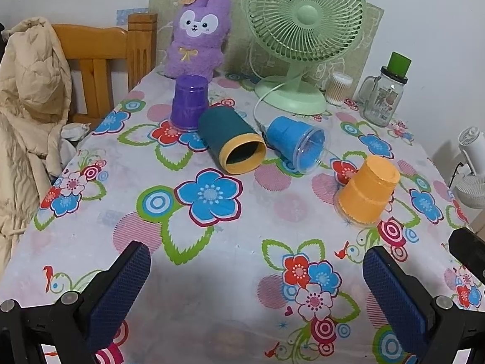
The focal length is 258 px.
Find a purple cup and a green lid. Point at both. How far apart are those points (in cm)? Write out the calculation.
Purple cup: pixel (190, 101), depth ≈ 38.0 cm
Green lid: pixel (398, 64), depth ≈ 49.3 cm
Difference across the image ≈ 45.8 cm
Depth difference = 49.3 − 38.0 = 11.3 cm
Straight-line distance = √(difference across the image² + depth difference²) = √(45.8² + 11.3²) = 47.2 cm
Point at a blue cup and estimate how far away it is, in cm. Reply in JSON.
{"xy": [295, 143], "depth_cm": 35.0}
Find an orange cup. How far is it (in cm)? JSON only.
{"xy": [367, 189], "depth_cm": 29.6}
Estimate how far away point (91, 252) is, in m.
0.222
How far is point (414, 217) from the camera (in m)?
0.358
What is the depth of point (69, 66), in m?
0.558
